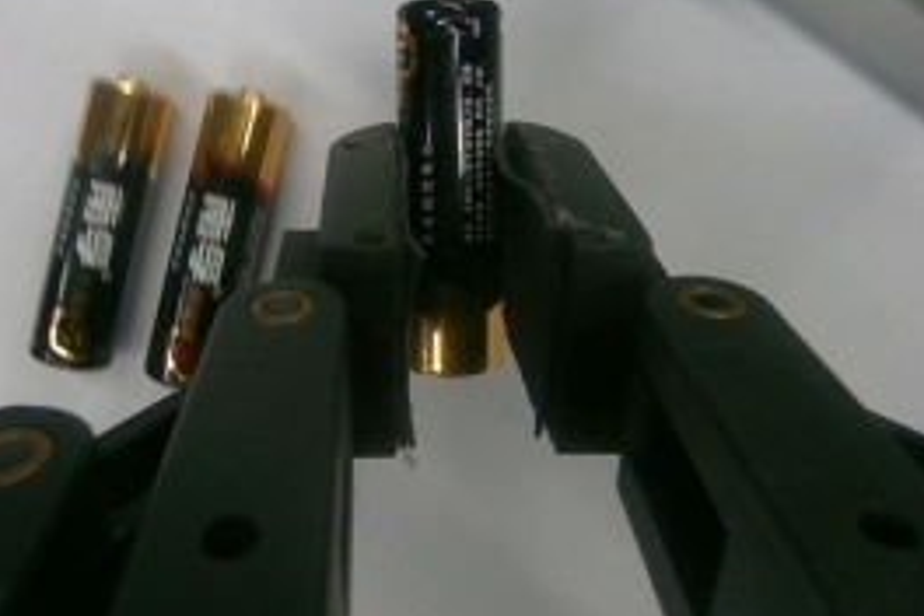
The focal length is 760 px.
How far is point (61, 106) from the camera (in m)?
0.140
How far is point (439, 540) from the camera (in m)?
0.132
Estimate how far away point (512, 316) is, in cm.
9.8
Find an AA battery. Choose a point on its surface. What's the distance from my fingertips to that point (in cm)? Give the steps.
Where the fingertips would meet: pixel (454, 250), depth: about 11.2 cm
AA battery: pixel (124, 120), depth: about 12.7 cm
Forward = object depth - fingertip depth = 12.7 - 11.2 = 1.5 cm
Right of the fingertips: about -5.4 cm
Down from the fingertips: about -2.1 cm
Total distance = sqrt(forward^2 + right^2 + down^2) = sqrt(1.5^2 + (-5.4)^2 + (-2.1)^2) = 6.0 cm
